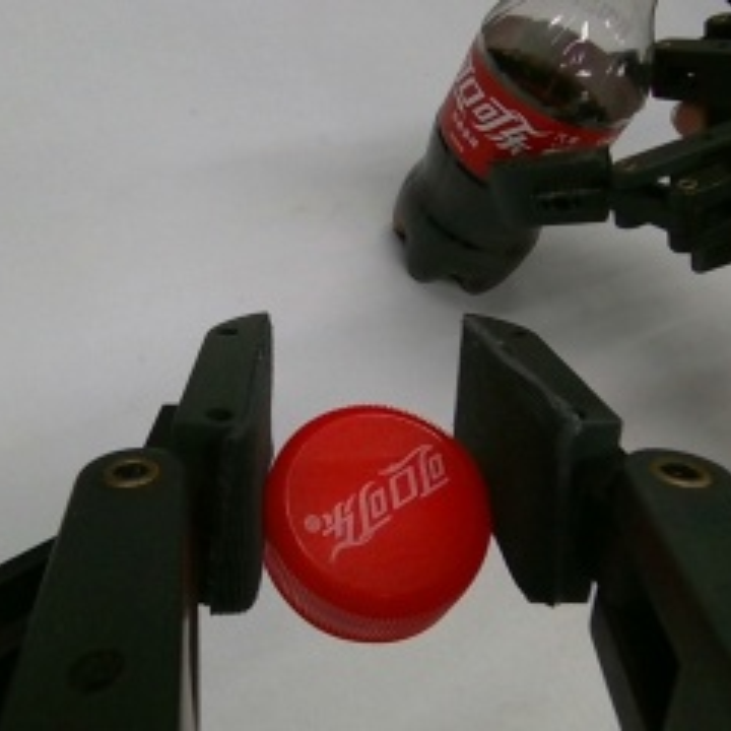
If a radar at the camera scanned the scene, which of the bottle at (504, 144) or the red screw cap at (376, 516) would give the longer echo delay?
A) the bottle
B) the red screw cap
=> A
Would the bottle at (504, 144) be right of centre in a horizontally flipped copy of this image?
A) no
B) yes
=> A
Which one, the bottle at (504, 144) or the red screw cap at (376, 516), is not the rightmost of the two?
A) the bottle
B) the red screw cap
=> B
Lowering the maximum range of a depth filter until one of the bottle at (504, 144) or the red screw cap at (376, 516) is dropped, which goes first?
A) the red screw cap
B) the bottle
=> B
